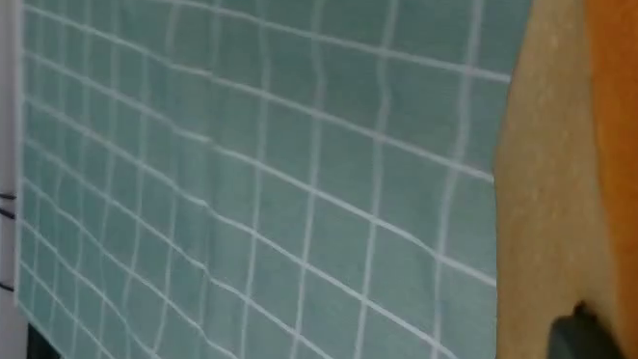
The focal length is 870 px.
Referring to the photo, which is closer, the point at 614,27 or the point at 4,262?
the point at 614,27

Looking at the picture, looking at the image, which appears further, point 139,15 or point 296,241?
point 139,15

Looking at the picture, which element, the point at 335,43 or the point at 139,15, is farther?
the point at 139,15

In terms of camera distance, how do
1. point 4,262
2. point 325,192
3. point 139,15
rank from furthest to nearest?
point 4,262
point 139,15
point 325,192

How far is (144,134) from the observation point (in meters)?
0.59

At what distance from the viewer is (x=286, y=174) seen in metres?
0.46

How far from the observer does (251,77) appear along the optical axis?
0.48 metres

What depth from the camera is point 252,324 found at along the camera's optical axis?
495 mm

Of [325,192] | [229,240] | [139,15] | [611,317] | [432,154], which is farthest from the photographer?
[139,15]

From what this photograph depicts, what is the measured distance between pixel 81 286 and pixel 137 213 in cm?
11.2

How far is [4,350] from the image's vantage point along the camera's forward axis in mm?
799

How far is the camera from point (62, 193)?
69.8cm

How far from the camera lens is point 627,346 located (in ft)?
0.30

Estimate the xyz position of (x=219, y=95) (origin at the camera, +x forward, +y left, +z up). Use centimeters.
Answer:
(51.3, 5.9, 5.0)

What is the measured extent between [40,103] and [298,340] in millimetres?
369

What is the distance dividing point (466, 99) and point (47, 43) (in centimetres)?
44.9

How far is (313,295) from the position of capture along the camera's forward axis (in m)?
0.45

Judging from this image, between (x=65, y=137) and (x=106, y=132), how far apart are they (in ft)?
0.23

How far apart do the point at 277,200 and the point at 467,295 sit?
0.14m

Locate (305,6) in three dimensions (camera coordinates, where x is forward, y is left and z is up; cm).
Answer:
(43.9, 0.7, 8.7)

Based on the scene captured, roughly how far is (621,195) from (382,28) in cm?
30.5

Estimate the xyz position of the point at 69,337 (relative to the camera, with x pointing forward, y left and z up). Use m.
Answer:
(0.699, 0.200, -0.126)

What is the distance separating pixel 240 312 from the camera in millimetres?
504
